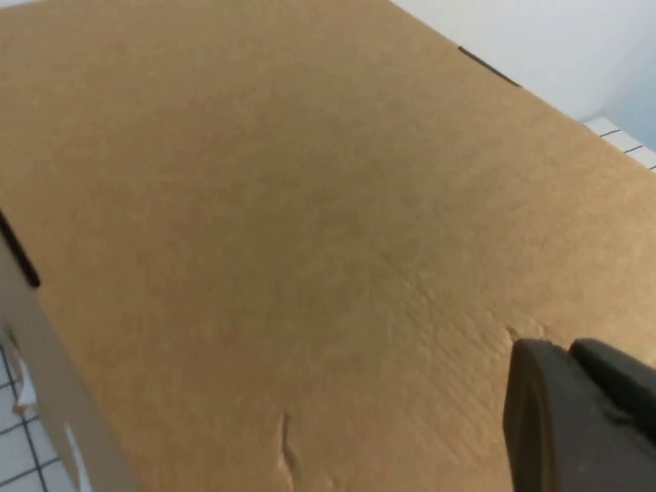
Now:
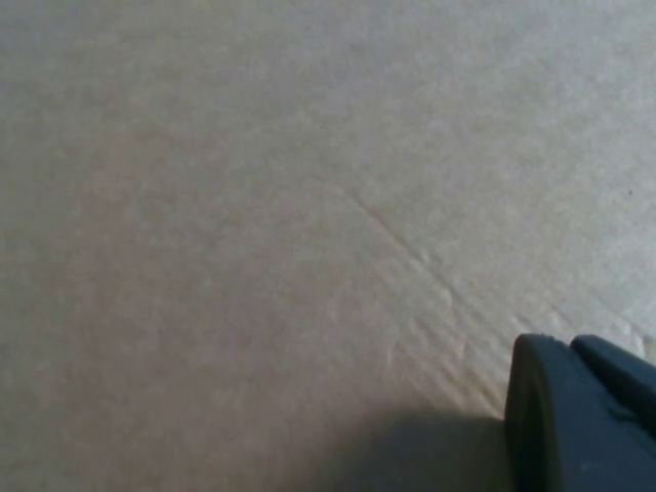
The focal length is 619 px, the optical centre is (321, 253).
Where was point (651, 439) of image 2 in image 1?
on the gripper
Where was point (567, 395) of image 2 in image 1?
on the gripper
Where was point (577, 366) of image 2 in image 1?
on the gripper
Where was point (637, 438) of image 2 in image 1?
on the gripper
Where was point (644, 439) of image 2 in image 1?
on the gripper
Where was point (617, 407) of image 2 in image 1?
on the gripper
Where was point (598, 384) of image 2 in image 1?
on the gripper
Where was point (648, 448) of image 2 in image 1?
on the gripper
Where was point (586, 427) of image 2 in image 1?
on the gripper
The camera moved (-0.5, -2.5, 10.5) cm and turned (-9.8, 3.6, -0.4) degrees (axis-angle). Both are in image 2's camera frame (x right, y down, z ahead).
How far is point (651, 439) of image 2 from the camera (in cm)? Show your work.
Match in image 1: it moves with the camera, so can't triangulate
Depth ~ 8.0 cm
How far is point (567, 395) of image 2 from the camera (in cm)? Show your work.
Match in image 1: it moves with the camera, so can't triangulate
Depth ~ 9.1 cm
